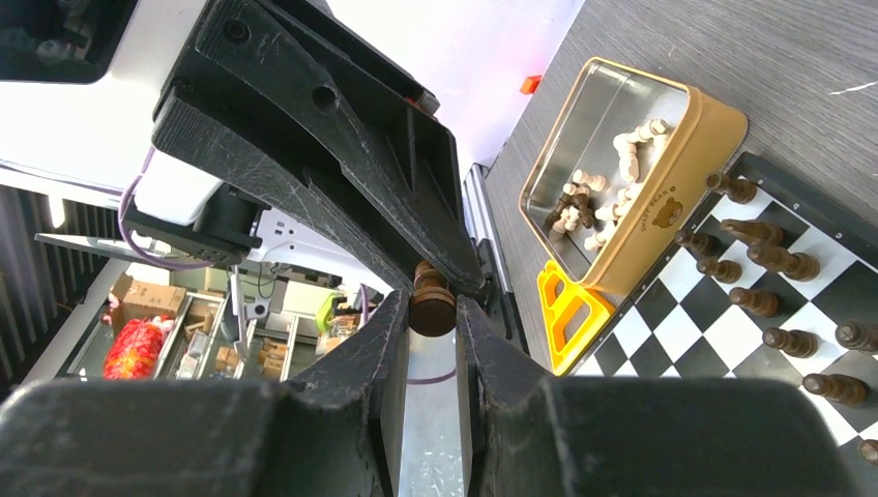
the fingertips are the origin. camera axes are x forward, y left, z up. where is the dark pawn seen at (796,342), in cm? [9.4, -19.8, -3.4]
